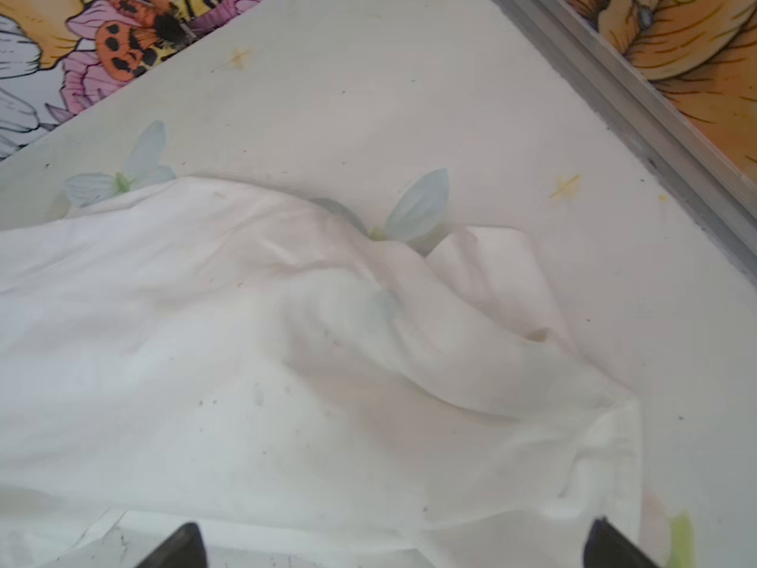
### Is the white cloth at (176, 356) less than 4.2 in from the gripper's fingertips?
no

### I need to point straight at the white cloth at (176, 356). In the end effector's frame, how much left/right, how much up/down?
left 4.7 in, down 1.3 in

